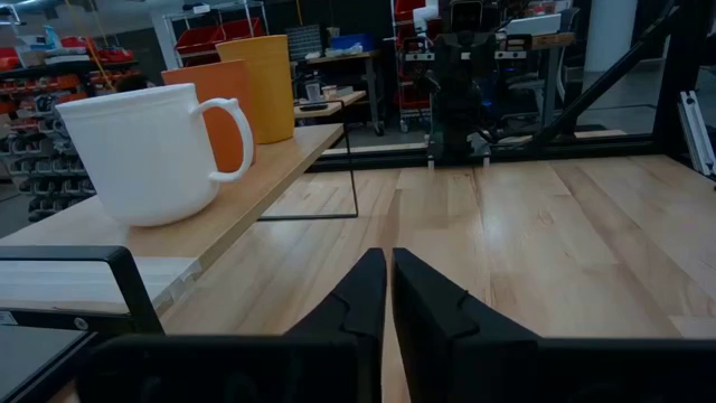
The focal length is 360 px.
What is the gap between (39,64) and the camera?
2.41 m

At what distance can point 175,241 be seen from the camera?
0.772ft

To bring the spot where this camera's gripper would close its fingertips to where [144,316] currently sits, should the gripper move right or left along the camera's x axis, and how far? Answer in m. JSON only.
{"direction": "left", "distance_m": 0.116}

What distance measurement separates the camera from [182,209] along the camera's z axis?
255 millimetres

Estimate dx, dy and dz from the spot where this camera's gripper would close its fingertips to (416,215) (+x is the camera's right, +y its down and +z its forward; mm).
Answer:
(76, -3, 446)

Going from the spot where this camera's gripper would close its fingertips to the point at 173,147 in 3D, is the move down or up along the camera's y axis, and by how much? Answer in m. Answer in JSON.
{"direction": "up", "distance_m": 0.057}

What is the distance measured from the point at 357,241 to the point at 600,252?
0.30 meters

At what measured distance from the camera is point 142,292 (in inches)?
6.92

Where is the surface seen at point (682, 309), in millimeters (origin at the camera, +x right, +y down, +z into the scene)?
(287, 93, 319)

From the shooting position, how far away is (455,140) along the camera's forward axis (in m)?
0.72

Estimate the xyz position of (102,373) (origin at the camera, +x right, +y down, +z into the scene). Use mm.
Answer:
(-25, 16, 35)

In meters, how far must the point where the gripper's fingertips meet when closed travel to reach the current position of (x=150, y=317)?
0.14

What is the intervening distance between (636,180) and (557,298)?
1.119 feet

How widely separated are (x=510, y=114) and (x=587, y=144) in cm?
205.1

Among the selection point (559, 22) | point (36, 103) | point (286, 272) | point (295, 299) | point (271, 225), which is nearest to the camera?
point (295, 299)

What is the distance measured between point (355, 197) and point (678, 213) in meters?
0.45

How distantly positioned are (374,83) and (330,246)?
3859 mm

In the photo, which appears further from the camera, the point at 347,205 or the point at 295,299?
the point at 347,205

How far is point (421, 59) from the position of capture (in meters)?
0.56

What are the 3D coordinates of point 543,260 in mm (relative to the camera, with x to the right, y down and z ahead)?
(209, 64, 413)

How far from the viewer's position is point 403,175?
723mm

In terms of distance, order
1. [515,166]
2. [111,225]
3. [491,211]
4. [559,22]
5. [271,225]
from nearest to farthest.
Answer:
[111,225] < [491,211] < [271,225] < [515,166] < [559,22]

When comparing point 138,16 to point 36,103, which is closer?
point 36,103

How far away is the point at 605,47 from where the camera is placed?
4.07 m

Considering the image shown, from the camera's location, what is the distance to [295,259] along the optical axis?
0.49 m

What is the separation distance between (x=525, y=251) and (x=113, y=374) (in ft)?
1.50

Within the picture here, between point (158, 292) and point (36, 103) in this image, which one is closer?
point (158, 292)
